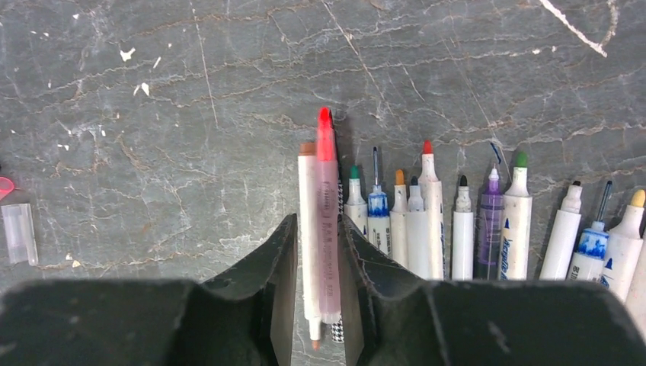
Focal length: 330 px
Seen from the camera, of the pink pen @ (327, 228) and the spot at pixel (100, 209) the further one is the spot at pixel (100, 209).
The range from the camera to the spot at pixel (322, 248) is 7 inches.
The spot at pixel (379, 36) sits 7 inches from the camera.
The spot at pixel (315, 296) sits 7 inches from the camera.
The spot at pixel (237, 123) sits 7 inches from the camera.
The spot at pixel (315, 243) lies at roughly 7 inches from the camera.
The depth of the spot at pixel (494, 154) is 6 inches.
